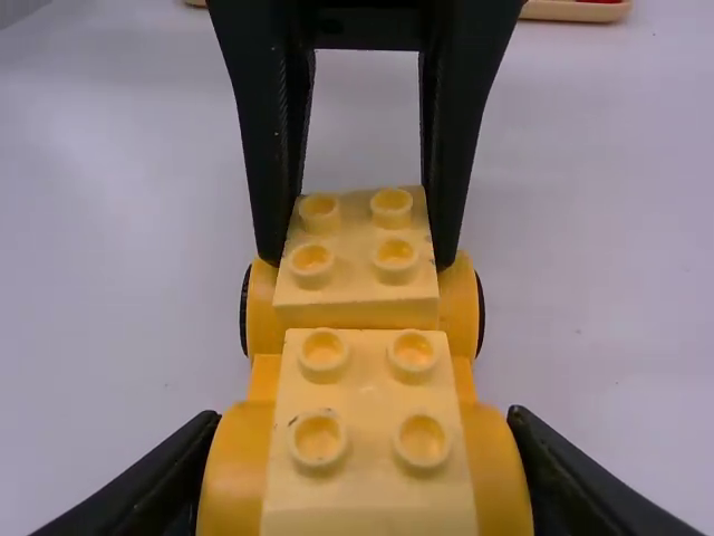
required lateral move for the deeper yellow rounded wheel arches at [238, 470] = left
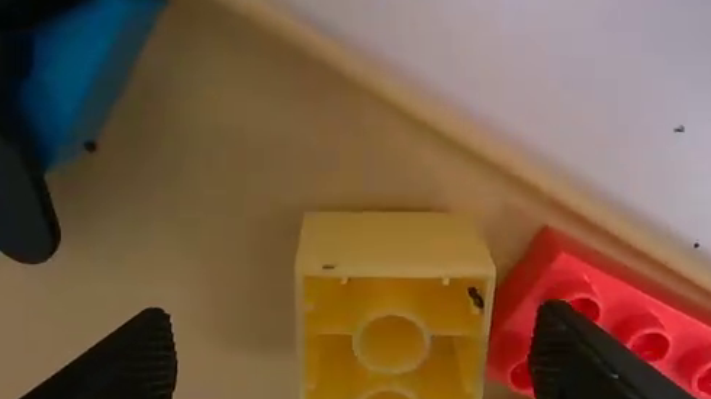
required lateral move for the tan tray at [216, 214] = left
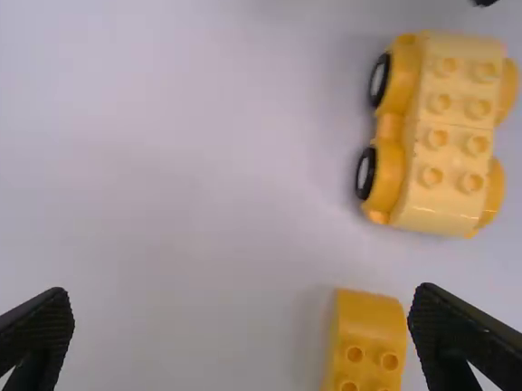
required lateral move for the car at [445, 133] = right
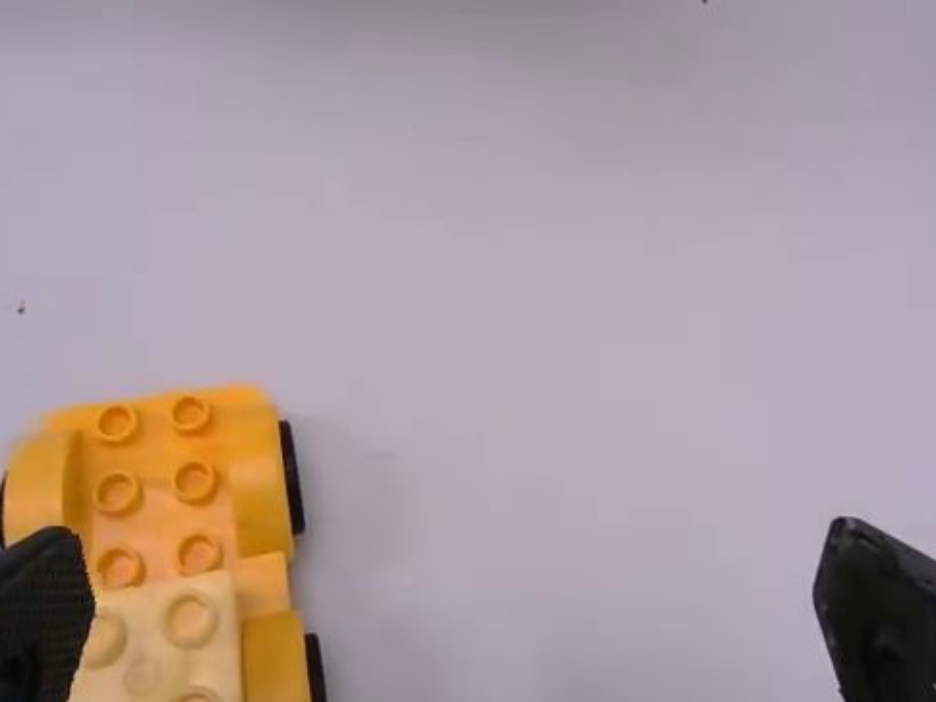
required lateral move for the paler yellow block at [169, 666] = left
